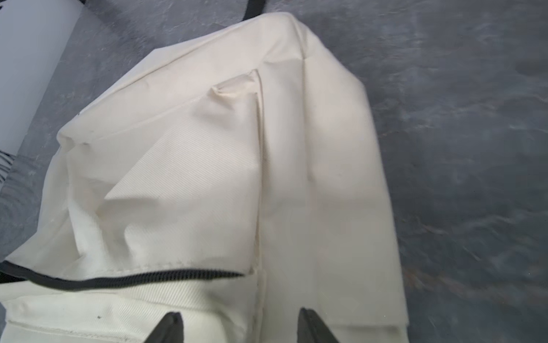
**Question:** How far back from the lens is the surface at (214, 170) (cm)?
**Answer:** 15.4 cm.

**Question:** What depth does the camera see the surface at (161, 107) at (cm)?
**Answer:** 22.6 cm.

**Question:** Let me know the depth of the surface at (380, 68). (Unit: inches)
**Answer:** 8.7 in.

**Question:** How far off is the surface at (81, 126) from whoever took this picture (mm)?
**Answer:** 251 mm.

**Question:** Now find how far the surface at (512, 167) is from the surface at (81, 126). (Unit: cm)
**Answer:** 37.2 cm.

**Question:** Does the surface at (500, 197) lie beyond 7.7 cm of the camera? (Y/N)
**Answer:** Y.

